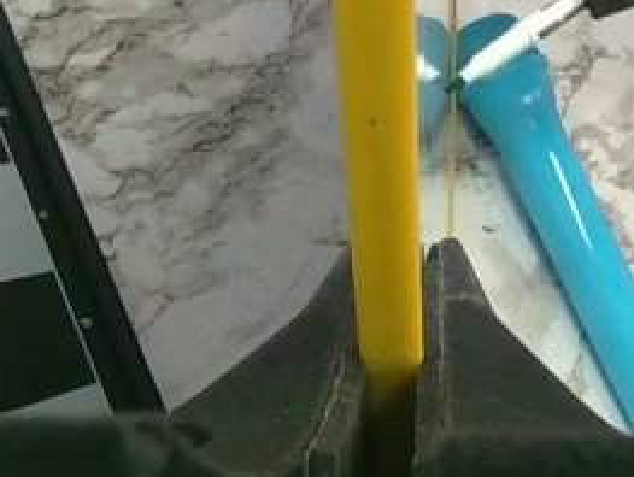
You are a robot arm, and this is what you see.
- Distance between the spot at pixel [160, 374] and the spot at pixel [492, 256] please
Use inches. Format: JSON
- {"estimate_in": 7.4}
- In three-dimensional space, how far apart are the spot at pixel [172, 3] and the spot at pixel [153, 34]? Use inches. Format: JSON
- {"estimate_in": 0.9}
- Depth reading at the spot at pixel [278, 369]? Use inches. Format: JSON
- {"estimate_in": 3.7}
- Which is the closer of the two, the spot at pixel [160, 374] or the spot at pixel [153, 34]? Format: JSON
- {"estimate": "spot at pixel [160, 374]"}
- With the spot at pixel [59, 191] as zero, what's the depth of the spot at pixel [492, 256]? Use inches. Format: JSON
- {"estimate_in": 5.7}
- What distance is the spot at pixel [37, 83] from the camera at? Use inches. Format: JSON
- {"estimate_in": 13.4}
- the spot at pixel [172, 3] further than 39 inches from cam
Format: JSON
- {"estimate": false}
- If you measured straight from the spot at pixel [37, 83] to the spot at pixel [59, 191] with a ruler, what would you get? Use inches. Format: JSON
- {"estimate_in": 2.3}
